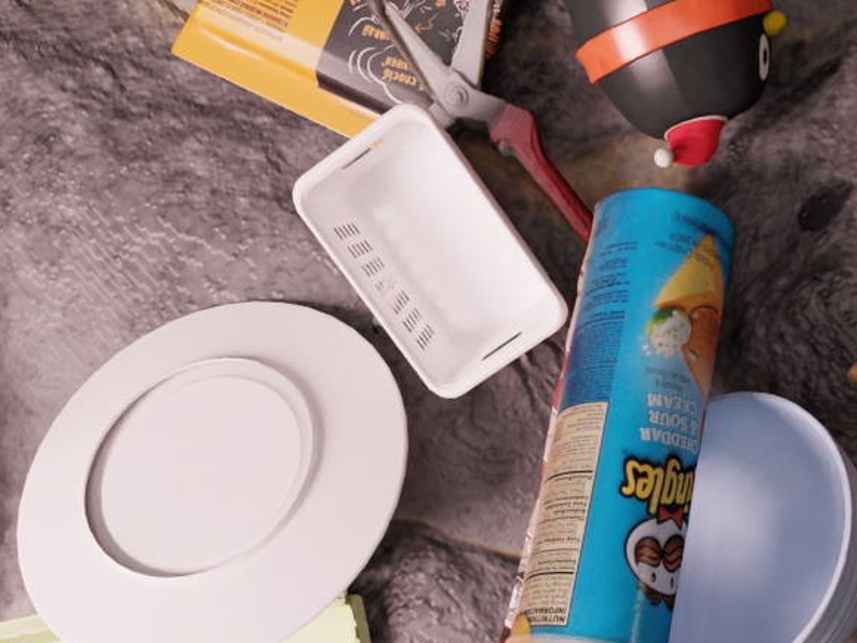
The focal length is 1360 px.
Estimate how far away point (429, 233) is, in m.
0.646
